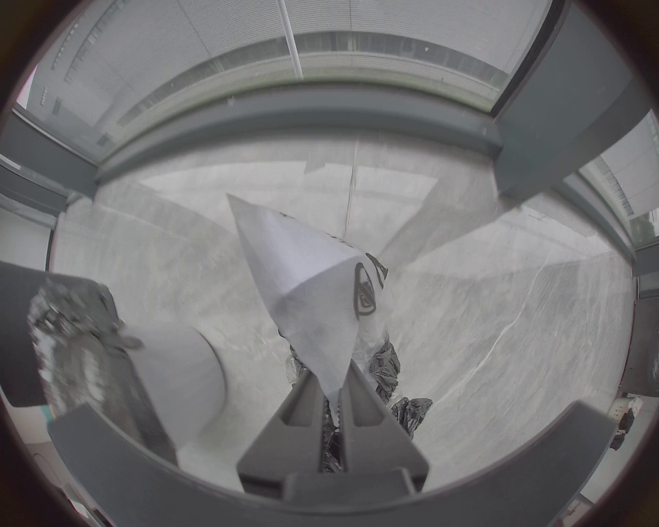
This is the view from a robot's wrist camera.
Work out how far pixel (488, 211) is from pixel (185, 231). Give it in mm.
546 mm
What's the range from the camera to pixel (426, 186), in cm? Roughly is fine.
25 cm
